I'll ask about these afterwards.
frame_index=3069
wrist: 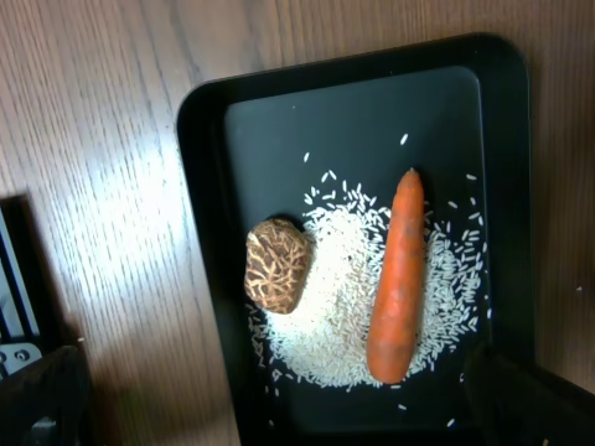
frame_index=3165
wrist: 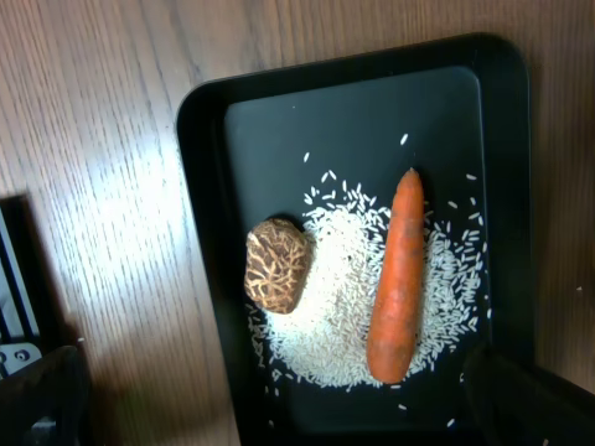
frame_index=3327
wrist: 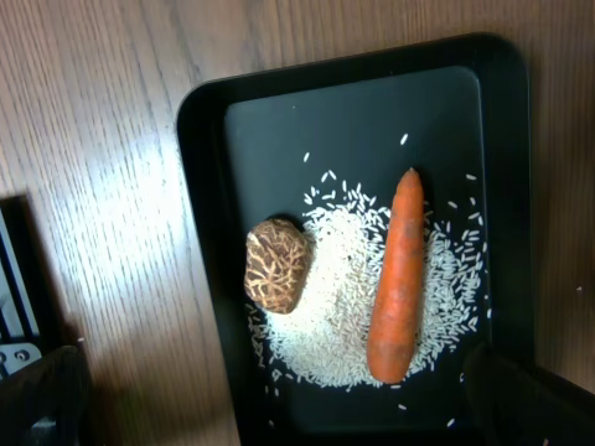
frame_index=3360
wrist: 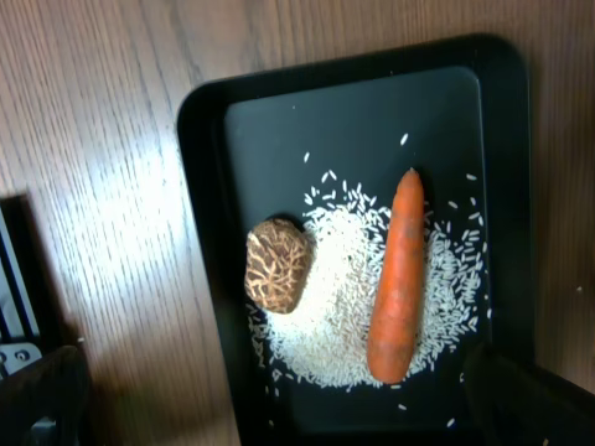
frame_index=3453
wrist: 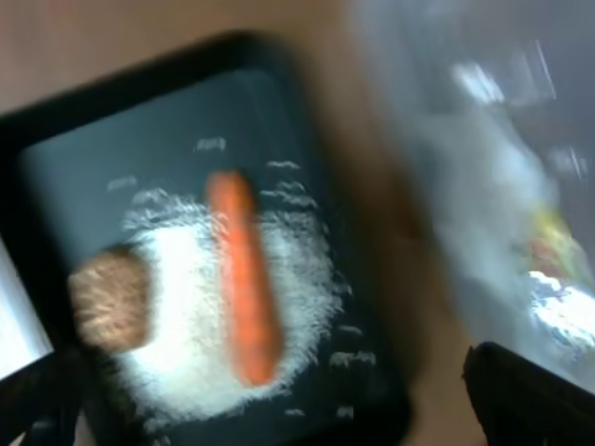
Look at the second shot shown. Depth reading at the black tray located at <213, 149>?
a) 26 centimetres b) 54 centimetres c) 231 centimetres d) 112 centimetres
a)
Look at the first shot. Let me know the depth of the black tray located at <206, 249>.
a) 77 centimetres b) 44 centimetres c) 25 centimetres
c)
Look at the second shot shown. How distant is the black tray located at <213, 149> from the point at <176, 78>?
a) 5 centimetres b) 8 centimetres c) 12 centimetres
a)
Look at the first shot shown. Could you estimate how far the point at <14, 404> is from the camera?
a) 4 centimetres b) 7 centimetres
b)
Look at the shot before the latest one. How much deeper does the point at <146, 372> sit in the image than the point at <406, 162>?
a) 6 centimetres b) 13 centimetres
a)
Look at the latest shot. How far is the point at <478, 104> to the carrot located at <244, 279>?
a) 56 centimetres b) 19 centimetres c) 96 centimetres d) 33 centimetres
b)
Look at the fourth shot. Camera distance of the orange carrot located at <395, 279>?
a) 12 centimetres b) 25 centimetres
b)
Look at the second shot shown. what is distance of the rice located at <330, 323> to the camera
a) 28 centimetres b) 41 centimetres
a)
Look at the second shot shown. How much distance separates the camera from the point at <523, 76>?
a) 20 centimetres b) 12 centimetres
a)
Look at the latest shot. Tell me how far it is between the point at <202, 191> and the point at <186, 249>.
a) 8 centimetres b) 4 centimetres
b)
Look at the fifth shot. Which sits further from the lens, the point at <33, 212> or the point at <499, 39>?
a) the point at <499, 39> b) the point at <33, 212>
a)
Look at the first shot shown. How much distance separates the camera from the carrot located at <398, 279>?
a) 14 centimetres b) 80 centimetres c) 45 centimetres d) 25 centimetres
d)
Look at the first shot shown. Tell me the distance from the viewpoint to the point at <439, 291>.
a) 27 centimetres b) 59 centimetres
a)
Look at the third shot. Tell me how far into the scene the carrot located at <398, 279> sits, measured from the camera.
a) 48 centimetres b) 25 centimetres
b)
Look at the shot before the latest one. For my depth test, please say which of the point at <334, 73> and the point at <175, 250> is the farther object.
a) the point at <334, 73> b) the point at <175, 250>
b)
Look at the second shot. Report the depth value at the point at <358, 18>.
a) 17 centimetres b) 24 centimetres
b)
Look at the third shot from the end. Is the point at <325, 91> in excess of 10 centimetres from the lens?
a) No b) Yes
b)
